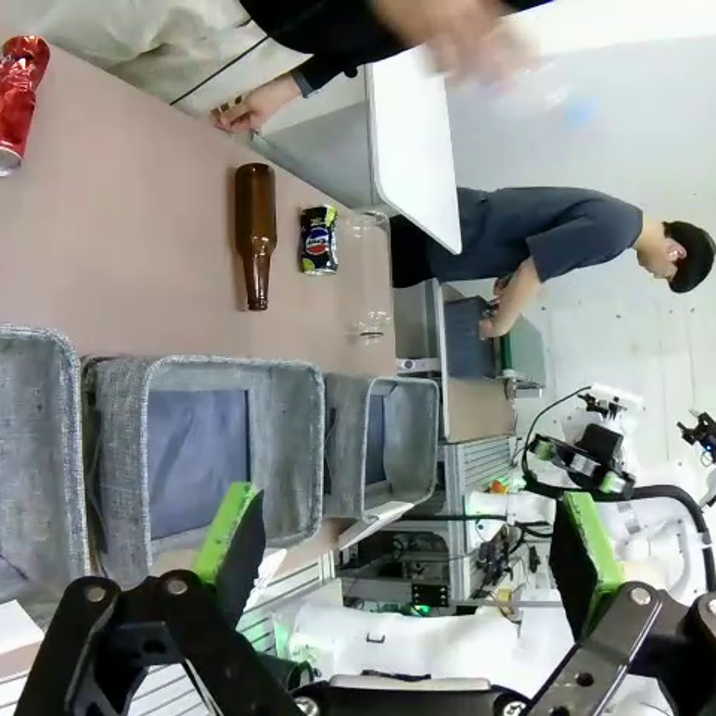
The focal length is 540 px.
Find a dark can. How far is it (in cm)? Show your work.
Pixel: (319, 239)
Endpoints: (317, 208), (319, 273)
Size in the image = √((319 - 317)² + (273 - 208)²) = 65 px
Physical size ≈ 10.3 cm
Distance from the camera = focal length · physical size / size in the image = 540 · 10.3 / 65 = 85.6 cm
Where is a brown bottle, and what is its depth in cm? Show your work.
Pixel: (257, 237)
Endpoints: (236, 236), (276, 236)
Size in the image = 276 - 236 = 40 px
Physical size ≈ 5.2 cm
Distance from the camera = focal length · physical size / size in the image = 540 · 5.2 / 40 = 70.2 cm
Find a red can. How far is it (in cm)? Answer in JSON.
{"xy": [2, 137], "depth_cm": 33.9}
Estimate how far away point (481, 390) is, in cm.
240.7
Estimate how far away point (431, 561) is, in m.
2.113
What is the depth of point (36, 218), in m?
0.422
